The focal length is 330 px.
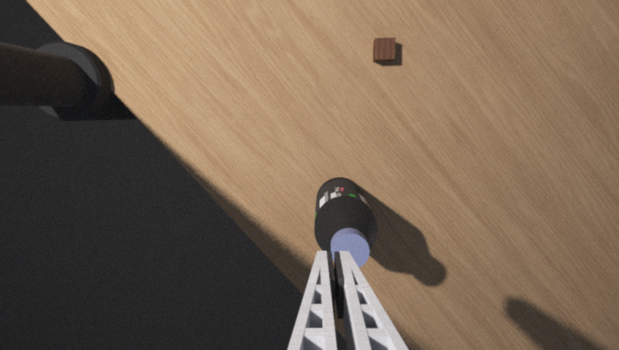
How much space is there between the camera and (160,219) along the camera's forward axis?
1.168 metres

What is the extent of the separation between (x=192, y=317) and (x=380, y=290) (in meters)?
1.038

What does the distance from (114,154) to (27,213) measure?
406 mm

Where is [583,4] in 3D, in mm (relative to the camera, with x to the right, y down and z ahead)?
(300, -188, 360)

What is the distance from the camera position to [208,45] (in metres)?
0.383

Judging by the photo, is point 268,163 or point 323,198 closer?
point 323,198

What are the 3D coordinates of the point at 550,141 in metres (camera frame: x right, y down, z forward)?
(0.285, -0.040, 0.388)

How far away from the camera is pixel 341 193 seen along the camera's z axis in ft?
1.054

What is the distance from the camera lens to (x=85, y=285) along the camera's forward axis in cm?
122.7

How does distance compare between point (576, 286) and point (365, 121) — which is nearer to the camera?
point (365, 121)

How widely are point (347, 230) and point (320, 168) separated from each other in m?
0.153

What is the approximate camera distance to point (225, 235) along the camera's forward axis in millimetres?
1170

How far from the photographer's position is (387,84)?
0.384 meters

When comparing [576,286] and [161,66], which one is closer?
[161,66]

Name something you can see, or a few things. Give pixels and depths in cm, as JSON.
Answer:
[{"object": "block", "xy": [384, 49], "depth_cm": 36.1}, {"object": "bottle", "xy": [344, 219], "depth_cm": 27.8}]

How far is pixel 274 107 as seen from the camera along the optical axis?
39.3 centimetres

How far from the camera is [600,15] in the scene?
0.362 meters

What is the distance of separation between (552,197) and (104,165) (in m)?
1.251
